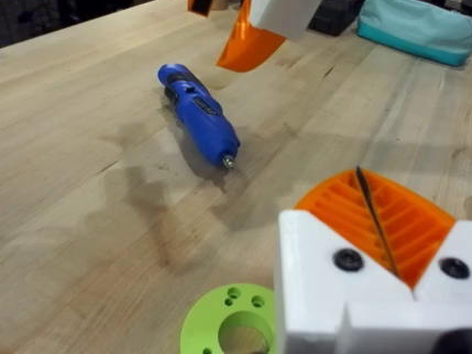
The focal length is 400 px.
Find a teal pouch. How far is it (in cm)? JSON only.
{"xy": [419, 24], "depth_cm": 77.9}
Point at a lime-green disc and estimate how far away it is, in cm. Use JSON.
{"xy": [226, 321], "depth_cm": 29.3}
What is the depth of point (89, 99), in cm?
52.6
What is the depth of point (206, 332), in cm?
28.0
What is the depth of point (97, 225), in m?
0.366
